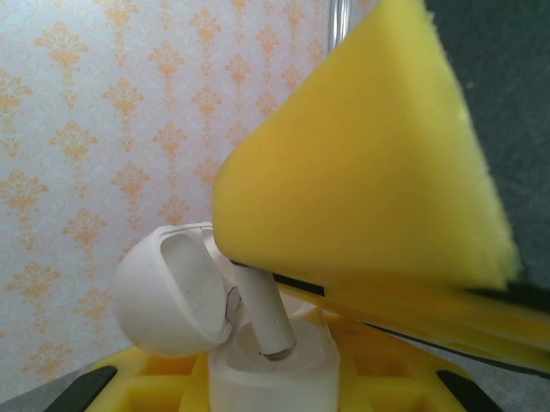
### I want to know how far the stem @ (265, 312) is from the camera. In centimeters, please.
around 6.1 centimeters

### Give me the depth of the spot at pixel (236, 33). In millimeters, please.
around 605 millimeters

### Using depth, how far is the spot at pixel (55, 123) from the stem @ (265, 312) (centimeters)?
around 49.0 centimeters

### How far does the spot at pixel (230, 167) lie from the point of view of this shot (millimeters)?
around 52 millimeters

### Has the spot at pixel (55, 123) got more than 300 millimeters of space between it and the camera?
yes

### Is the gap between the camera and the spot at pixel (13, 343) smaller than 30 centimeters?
no

